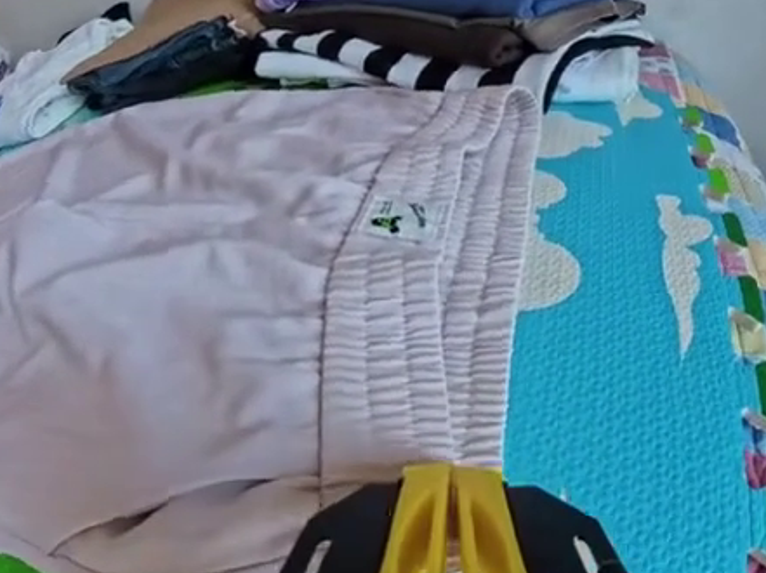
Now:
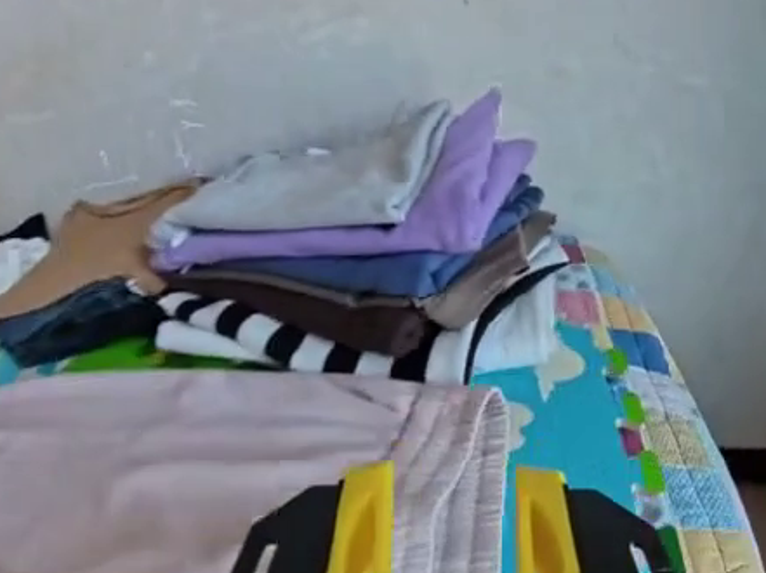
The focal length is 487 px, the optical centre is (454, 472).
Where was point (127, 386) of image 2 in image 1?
[227, 99]
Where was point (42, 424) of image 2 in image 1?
[138, 134]
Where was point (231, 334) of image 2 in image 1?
[332, 56]
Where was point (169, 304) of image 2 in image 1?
[270, 37]
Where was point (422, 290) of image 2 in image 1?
[522, 13]
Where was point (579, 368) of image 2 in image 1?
[657, 113]
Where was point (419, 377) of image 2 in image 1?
[507, 83]
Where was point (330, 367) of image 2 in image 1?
[422, 82]
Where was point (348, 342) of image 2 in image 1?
[446, 56]
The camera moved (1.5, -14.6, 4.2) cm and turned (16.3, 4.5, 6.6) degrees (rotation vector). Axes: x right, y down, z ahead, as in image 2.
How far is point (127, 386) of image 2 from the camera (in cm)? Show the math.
Same point in image 1: (227, 99)
Lens distortion: too large to triangulate
Depth by eye ≈ 40.4 cm
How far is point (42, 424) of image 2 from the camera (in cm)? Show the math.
Same point in image 1: (138, 134)
Lens distortion: too large to triangulate
Depth by eye ≈ 37.6 cm
